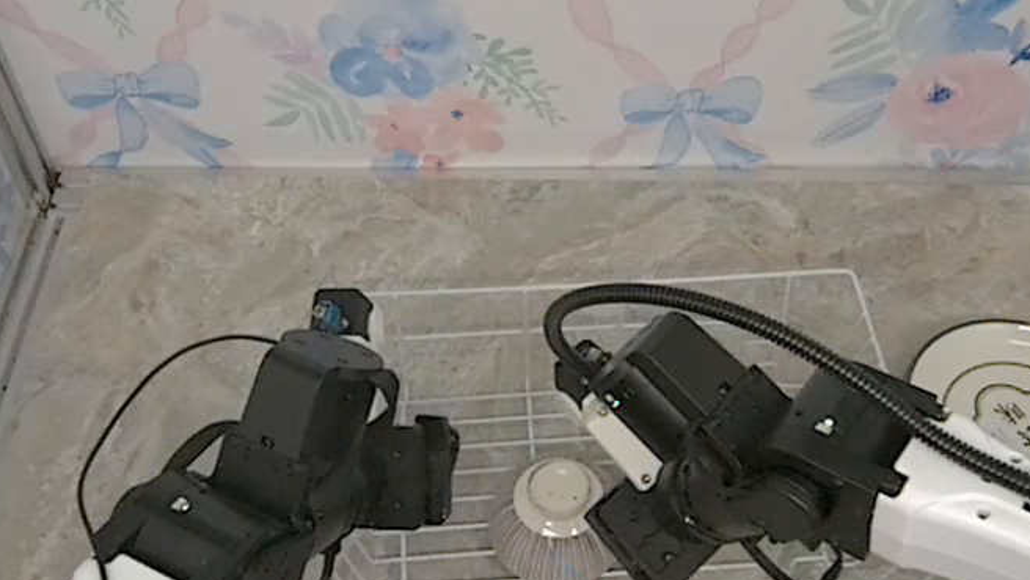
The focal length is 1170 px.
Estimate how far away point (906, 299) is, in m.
1.133
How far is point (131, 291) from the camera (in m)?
1.131
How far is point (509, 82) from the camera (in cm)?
118.3
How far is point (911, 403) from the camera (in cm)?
54.1
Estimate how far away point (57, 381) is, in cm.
107.2
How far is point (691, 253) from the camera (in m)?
1.166
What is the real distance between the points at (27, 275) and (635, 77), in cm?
64.6
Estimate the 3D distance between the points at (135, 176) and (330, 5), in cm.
29.9
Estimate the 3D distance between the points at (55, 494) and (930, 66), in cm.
90.7
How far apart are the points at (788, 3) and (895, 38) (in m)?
0.119
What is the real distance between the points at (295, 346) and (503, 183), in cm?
64.1
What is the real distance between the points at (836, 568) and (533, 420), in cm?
41.1
